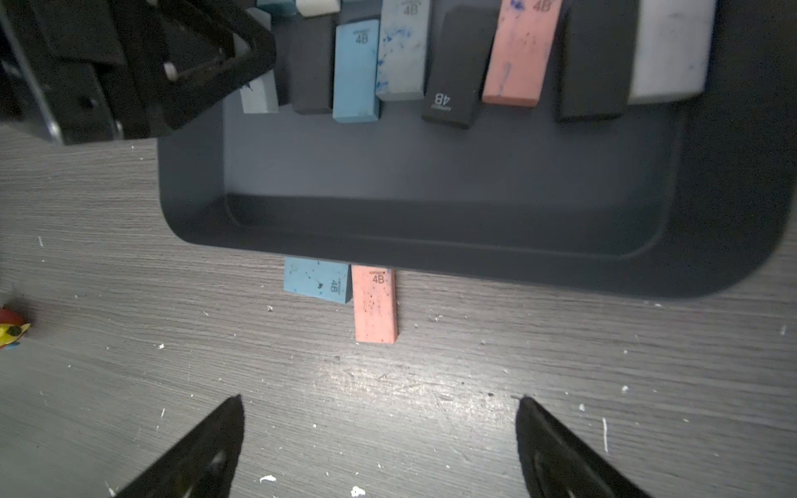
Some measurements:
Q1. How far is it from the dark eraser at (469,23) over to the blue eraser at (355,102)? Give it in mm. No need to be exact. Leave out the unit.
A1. 65

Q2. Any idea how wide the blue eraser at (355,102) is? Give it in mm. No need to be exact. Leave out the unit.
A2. 24

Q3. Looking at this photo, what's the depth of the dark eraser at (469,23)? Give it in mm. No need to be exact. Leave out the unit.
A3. 134

